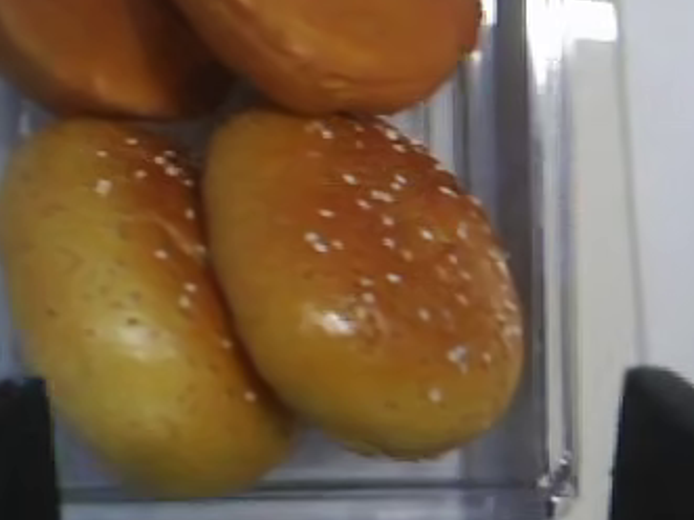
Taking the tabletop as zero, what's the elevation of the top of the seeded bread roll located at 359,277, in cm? 8.5 centimeters
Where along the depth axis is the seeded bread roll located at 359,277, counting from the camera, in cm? 21.2 centimeters
